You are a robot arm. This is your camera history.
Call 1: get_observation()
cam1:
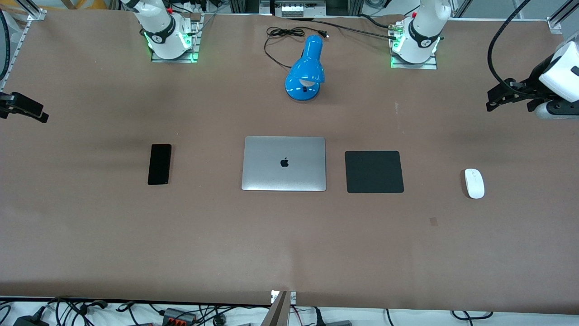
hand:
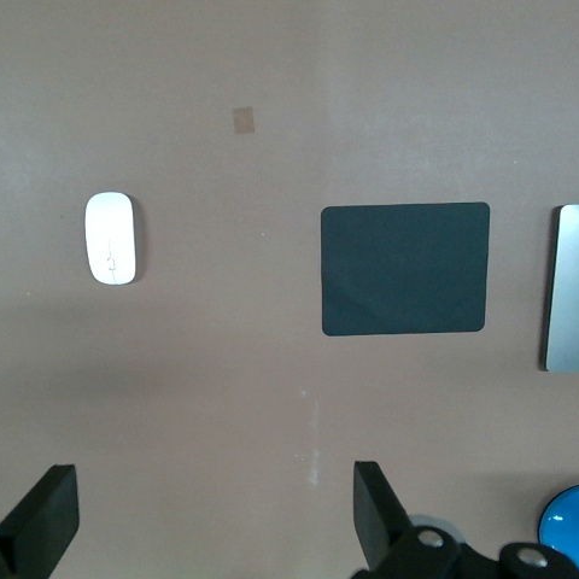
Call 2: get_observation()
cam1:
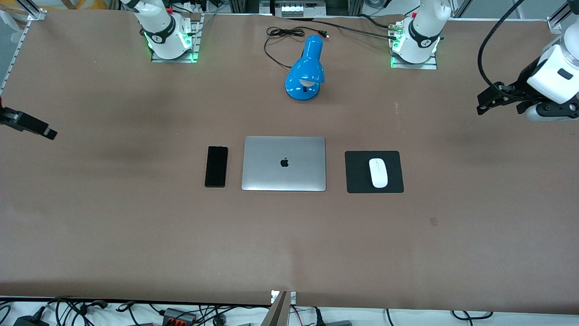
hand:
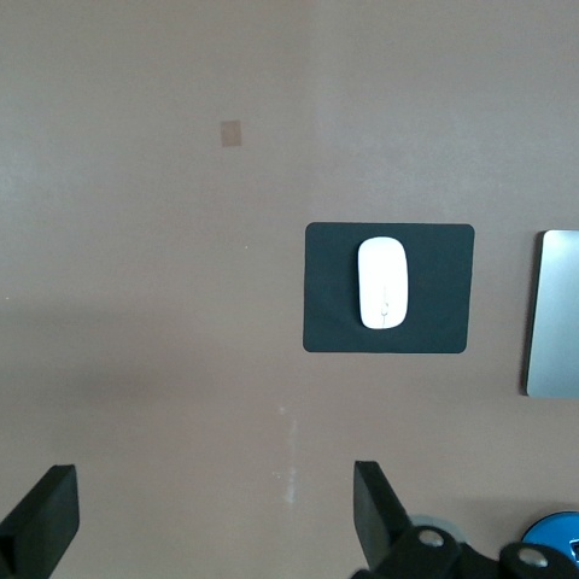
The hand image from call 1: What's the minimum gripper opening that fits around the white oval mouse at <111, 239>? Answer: About 6.2 cm
